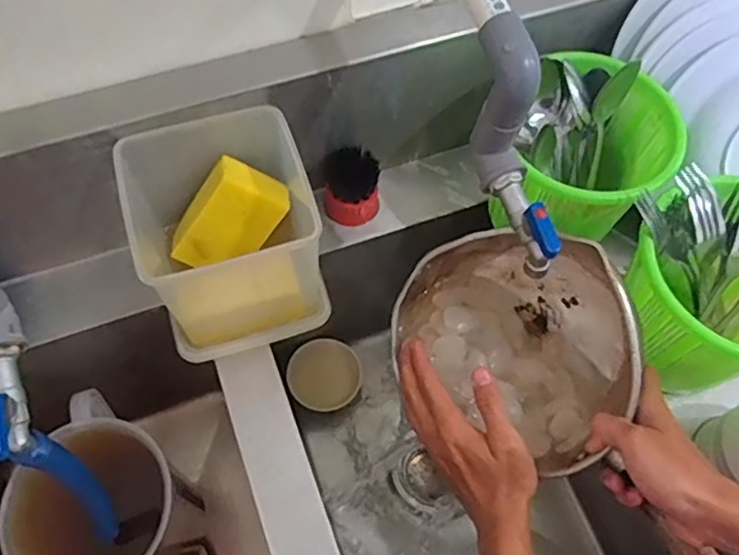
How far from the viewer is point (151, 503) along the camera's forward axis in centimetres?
58.4

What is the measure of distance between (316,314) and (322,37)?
0.24 metres

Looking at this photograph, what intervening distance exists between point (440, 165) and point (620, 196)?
0.741 feet

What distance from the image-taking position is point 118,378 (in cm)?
67.5

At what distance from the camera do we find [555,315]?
0.53 m

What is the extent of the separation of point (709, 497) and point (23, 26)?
1.804ft

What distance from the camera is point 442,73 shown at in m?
0.56

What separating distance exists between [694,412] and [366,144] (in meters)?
0.39

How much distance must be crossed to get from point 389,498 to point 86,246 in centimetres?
45.2

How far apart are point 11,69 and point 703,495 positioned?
0.55 meters

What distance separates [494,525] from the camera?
0.46 meters

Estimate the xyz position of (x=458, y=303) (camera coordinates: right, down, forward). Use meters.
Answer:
(0.080, 0.023, 0.564)

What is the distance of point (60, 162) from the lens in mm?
489

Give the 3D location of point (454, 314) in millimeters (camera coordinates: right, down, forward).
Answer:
(76, 33, 557)

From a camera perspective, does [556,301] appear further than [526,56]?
Yes

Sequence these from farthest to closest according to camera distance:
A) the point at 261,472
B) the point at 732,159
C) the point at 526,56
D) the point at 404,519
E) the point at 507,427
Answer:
the point at 404,519 → the point at 732,159 → the point at 261,472 → the point at 507,427 → the point at 526,56

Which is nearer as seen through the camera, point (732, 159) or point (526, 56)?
point (526, 56)

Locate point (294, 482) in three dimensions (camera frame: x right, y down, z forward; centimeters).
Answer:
(-6.3, 17.2, 52.6)

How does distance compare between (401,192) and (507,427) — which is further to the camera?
(401,192)

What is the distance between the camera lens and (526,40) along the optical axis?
14.51 inches

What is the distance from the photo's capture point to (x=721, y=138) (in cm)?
61.4

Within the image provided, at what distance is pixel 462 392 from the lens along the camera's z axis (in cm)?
51.7

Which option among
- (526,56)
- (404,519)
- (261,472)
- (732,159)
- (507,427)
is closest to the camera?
(526,56)
